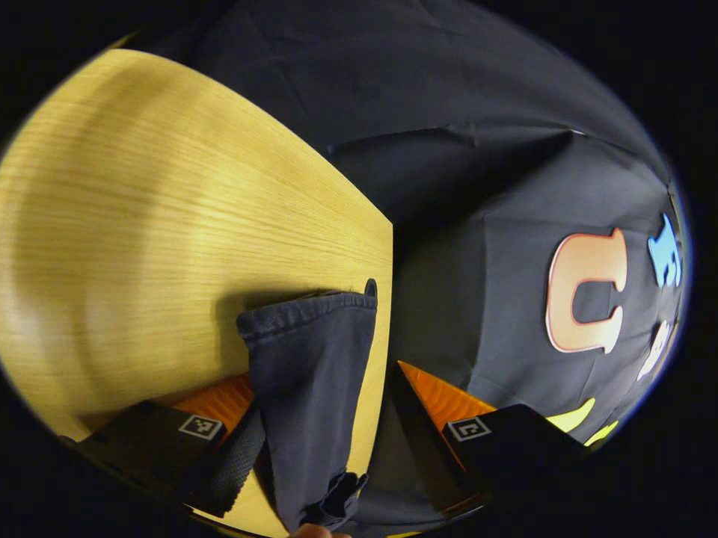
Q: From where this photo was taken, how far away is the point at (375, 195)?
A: 45.5 centimeters
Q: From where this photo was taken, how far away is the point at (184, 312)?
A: 8.2 centimeters
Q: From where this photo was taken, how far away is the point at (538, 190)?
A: 33.0 centimeters
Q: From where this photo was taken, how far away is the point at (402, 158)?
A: 43.0 centimeters
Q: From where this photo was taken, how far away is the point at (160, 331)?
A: 6.9 centimeters
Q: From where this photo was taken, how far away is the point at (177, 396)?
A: 6.8 centimeters
